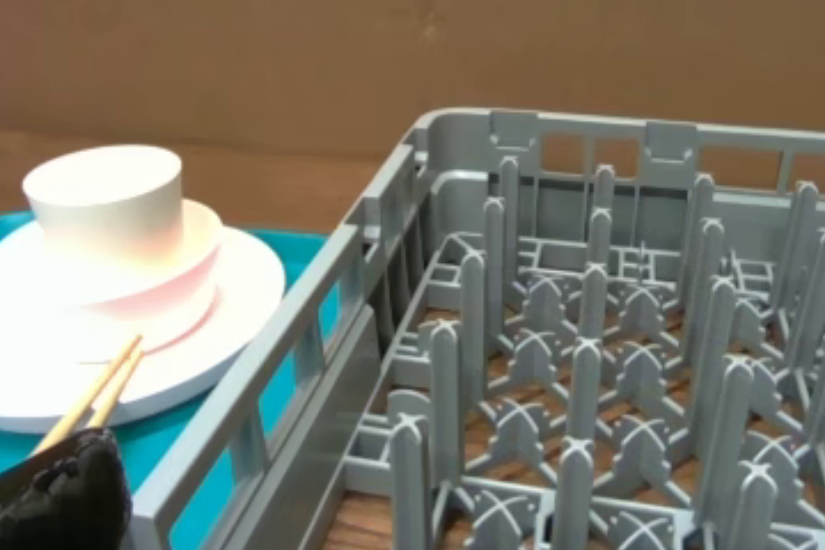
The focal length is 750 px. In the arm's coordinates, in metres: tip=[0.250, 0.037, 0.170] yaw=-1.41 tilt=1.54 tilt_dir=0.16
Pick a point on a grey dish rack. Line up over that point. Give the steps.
Grey dish rack: pixel (711, 136)
Where the gripper would land: below the picture
Error right in the picture: about 0.130 m
Error up in the picture: about 0.319 m
Picture right, in the arm's axes = (cos(yaw), sin(yaw)) = (cos(-1.41), sin(-1.41)) = (0.160, -0.987)
Picture up, in the arm's axes = (-sin(yaw), cos(yaw)) = (0.987, 0.160)
Move = error right * picture right + error up * picture up = 0.130 * (0.160, -0.987) + 0.319 * (0.987, 0.160) = (0.336, -0.077) m
Target = tip + move = (0.250, 0.037) + (0.336, -0.077) = (0.586, -0.040) m
Distance to move = sqrt(0.336^2 + (-0.077)^2) = 0.345 m
Lined up already (within 0.02 m)? 0.345 >= 0.02, so no
